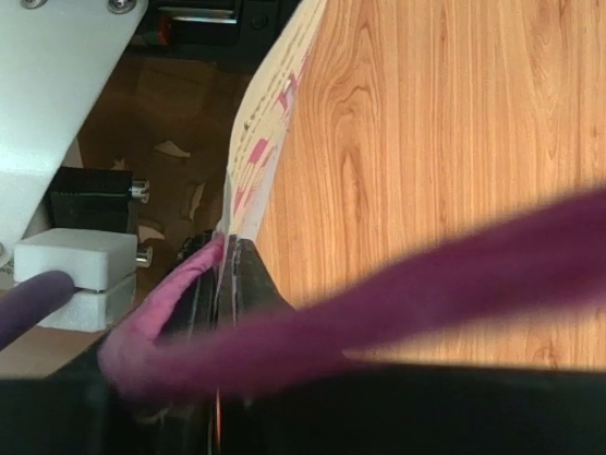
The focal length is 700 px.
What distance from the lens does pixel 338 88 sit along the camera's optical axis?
0.458 meters

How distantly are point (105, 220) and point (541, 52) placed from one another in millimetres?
481

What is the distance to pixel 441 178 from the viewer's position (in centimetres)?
51.8

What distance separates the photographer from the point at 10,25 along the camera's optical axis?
14.3cm

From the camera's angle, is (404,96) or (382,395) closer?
(382,395)

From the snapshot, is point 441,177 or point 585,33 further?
point 585,33

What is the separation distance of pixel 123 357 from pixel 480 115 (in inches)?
18.94

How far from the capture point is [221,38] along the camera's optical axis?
162 millimetres

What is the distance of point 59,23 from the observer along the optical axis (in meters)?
0.144

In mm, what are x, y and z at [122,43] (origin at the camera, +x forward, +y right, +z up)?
(144, -38, 39)

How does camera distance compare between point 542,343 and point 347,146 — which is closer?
point 347,146

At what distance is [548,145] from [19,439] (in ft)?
1.915

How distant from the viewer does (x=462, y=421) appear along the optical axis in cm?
3.5

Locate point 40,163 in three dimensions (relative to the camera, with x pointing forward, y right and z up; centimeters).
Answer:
(13.3, -5.2, 1.3)

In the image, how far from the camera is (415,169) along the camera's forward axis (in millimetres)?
503

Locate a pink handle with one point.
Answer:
[509,254]

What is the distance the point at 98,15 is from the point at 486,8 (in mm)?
429

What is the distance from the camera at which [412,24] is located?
19.03 inches
